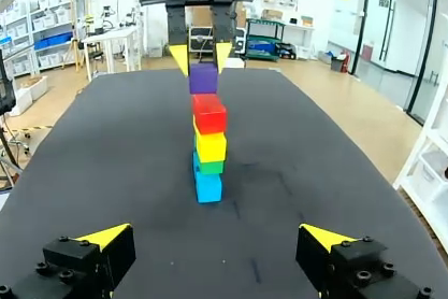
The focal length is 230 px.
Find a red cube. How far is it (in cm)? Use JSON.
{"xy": [208, 110], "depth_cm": 26.1}
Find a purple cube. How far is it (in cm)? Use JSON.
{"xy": [203, 72], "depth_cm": 24.1}
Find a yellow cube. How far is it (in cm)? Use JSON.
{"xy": [211, 145], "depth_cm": 26.4}
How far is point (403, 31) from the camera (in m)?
2.554
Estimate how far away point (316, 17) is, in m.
4.027
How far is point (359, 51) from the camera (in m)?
3.635
